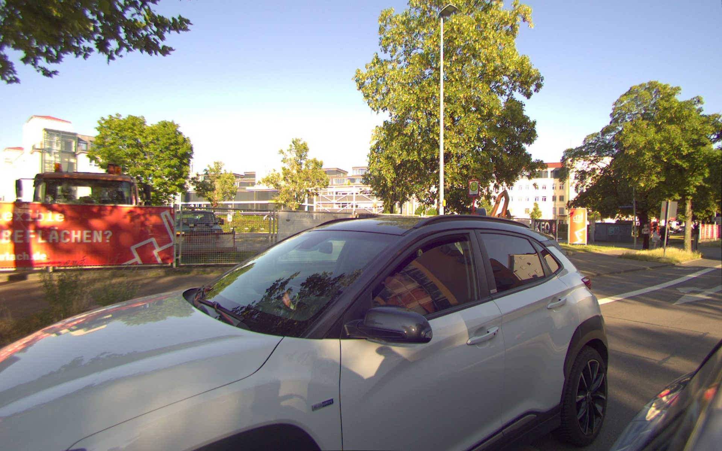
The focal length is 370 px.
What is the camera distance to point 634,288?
956cm

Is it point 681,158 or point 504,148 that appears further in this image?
point 681,158

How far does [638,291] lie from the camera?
9.21 metres

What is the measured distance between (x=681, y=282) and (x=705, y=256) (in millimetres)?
13739

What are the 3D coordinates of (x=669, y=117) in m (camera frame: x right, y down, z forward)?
(17.49, -5.56, 20.79)

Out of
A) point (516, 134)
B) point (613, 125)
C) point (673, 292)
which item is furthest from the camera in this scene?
point (613, 125)

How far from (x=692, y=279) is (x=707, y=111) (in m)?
16.2

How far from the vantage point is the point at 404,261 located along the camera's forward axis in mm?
3718

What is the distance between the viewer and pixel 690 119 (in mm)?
19821

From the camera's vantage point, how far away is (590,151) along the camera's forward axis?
3860 cm

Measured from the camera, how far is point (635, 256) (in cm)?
1867

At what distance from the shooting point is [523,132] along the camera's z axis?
48.9ft

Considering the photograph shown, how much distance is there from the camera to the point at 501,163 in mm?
17630

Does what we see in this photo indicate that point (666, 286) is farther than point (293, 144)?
No

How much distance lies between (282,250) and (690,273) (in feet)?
52.7

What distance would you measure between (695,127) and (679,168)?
2625 millimetres

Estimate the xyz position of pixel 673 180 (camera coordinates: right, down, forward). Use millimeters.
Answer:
(18604, -2279, 21897)

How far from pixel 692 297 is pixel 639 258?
11786 millimetres

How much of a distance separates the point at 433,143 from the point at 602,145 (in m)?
29.2

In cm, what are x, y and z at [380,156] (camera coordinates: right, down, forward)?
(114, -289, 1732)

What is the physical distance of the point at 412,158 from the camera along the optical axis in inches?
646

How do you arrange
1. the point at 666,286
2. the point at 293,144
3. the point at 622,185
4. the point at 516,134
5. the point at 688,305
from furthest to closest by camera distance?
the point at 622,185, the point at 293,144, the point at 516,134, the point at 666,286, the point at 688,305

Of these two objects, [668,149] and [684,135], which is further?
[668,149]
